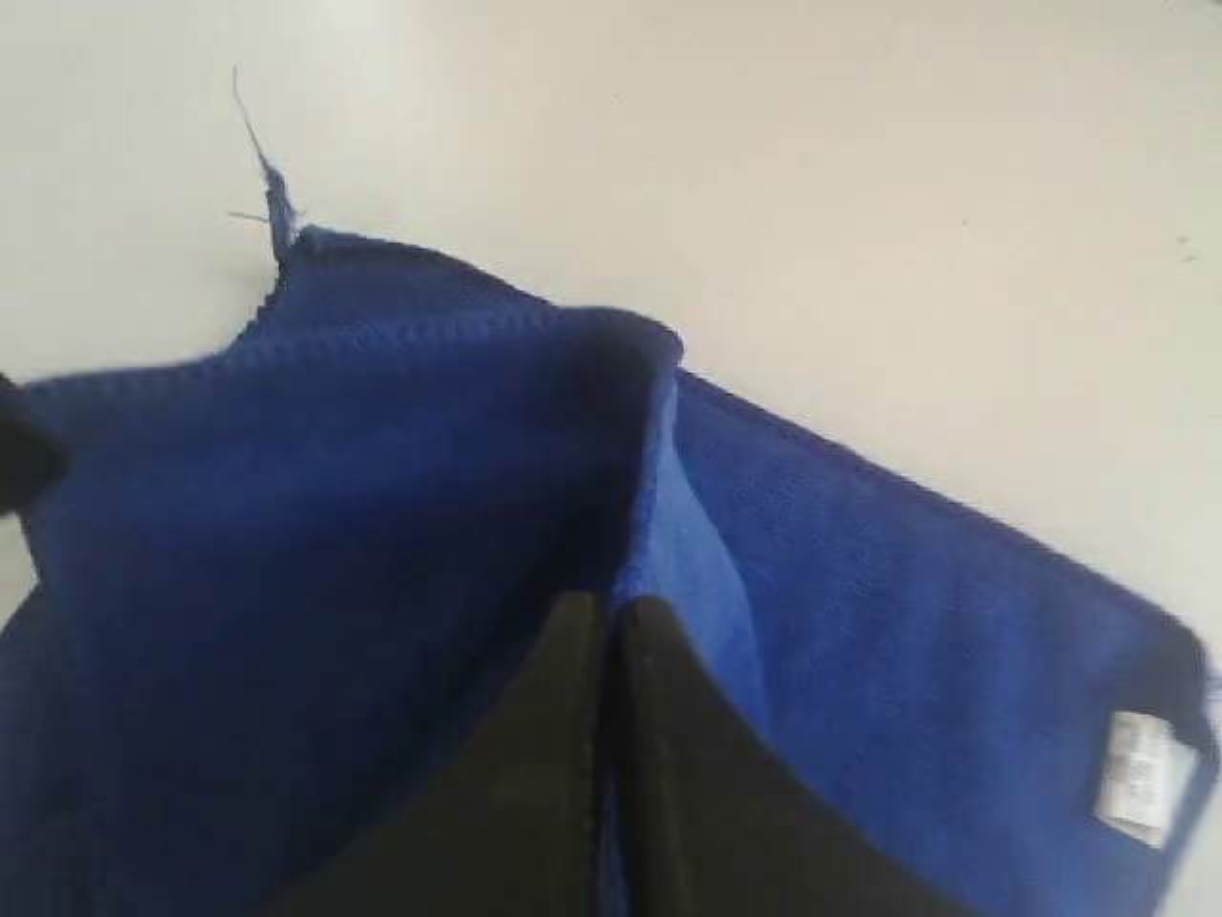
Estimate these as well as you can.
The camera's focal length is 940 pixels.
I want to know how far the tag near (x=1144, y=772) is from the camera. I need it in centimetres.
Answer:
I'd say 22.9 cm.
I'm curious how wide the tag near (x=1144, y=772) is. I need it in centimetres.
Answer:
Approximately 1.9 cm.
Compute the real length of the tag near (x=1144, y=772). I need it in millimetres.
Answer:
It comes to about 29 mm.
